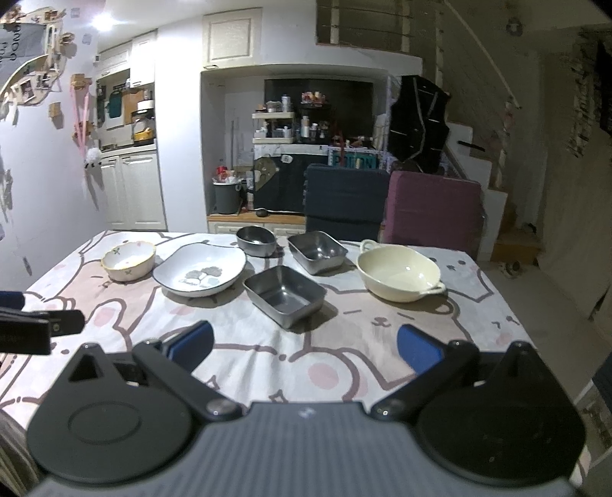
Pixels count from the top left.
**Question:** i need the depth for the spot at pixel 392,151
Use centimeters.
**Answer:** 193

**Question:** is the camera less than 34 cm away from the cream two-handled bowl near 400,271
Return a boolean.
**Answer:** False

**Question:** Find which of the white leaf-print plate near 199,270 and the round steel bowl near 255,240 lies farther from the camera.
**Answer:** round steel bowl

